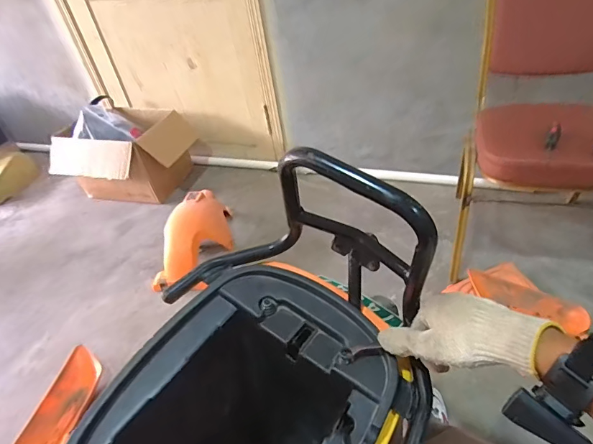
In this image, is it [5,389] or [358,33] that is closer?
[5,389]

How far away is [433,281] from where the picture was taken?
1.25m

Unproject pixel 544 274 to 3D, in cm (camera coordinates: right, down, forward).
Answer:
(78.1, 16.5, 119.8)

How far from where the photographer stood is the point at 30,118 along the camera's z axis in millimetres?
2434

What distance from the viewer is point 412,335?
0.39m

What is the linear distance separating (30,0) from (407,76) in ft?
5.17

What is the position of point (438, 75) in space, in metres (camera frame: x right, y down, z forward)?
(0.525, -0.532, 1.491)

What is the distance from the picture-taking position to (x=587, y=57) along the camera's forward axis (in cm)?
117.5

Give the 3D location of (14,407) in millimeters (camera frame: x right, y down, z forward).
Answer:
(-780, 524, 1204)

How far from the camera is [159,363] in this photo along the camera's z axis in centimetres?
45.4

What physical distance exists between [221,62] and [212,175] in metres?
0.52

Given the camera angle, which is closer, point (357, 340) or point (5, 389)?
point (357, 340)

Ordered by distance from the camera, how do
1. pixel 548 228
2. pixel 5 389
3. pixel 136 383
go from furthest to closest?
pixel 548 228
pixel 5 389
pixel 136 383

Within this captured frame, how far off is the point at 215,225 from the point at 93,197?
0.76 meters

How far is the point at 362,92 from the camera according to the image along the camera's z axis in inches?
65.82

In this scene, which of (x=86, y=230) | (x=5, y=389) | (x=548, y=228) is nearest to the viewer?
(x=5, y=389)

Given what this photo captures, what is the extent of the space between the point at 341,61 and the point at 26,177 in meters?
1.69

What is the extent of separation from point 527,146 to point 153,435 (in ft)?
3.81

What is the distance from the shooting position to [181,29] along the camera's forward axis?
5.755 ft

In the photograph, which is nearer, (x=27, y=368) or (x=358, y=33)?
(x=27, y=368)

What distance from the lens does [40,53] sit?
6.738 ft

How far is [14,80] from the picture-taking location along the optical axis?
221.8cm
